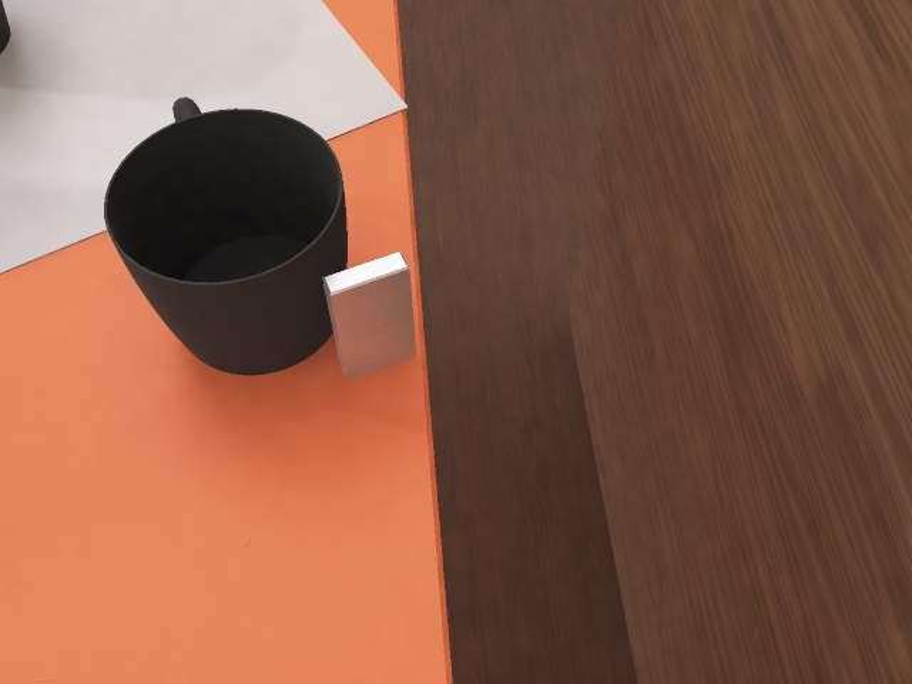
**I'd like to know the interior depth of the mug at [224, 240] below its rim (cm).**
6.5cm

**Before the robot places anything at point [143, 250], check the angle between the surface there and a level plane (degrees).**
84 deg

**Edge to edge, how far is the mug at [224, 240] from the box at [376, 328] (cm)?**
0.4cm

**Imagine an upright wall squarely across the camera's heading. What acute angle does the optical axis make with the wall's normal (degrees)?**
56 deg

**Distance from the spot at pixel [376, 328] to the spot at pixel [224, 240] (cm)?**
9.6cm

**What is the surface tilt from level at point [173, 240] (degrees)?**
82 deg

